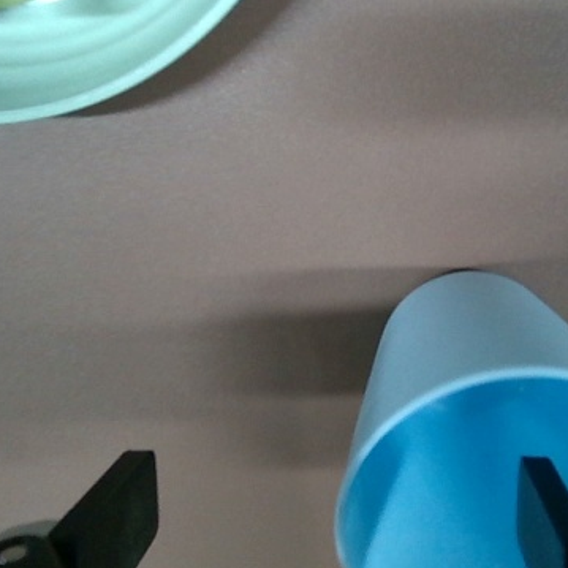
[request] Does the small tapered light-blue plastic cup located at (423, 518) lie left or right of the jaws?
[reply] right
